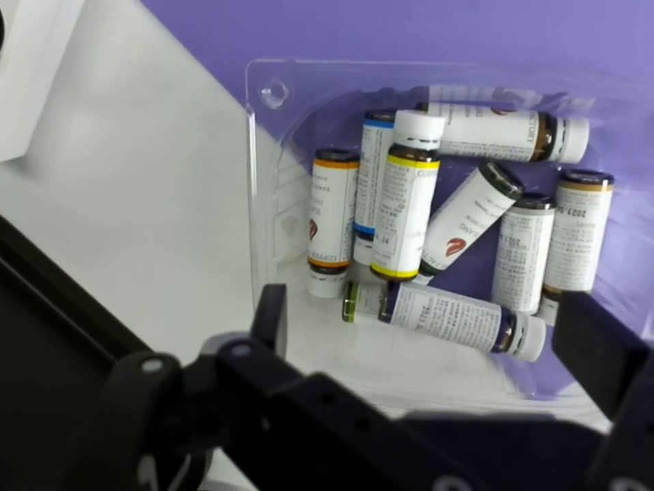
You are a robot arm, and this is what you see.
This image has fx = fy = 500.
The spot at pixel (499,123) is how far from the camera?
0.228 m from the camera.
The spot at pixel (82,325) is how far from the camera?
0.326 m from the camera.
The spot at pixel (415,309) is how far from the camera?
0.239 m from the camera.
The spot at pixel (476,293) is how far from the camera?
0.270 m from the camera.
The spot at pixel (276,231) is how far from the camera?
0.286 m from the camera.
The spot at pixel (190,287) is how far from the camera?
0.315 m from the camera.
